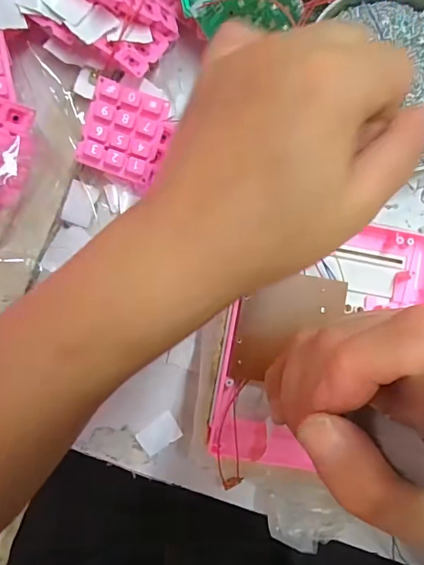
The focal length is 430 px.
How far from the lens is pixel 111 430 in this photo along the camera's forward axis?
0.305 m

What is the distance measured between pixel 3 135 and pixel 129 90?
8.7cm

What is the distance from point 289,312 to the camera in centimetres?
28.1

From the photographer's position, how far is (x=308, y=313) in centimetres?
28.0

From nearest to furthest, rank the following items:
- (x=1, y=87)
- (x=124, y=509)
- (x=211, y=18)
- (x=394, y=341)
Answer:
(x=394, y=341), (x=1, y=87), (x=211, y=18), (x=124, y=509)

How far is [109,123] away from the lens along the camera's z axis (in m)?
0.289

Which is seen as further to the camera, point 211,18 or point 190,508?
point 190,508

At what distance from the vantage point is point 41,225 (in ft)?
0.974

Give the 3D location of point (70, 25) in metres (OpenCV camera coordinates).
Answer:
(-0.088, -0.160, 0.270)

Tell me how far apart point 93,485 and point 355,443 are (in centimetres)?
26.4

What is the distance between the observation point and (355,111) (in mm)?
139

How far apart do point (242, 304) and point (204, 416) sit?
0.075 metres

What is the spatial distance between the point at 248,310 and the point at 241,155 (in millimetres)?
148

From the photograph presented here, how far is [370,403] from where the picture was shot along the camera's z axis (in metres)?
0.131

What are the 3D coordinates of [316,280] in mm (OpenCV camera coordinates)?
(68, -1, 282)

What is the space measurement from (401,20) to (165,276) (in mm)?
300

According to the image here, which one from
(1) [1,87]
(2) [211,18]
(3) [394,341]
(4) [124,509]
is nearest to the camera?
(3) [394,341]

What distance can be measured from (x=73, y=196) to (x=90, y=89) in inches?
2.90

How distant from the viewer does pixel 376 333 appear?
0.130 meters

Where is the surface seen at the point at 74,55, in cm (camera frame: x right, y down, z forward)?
(-9.3, -15.4, 29.3)

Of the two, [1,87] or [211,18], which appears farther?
[211,18]

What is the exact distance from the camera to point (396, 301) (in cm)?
29.3

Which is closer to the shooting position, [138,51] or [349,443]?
[349,443]
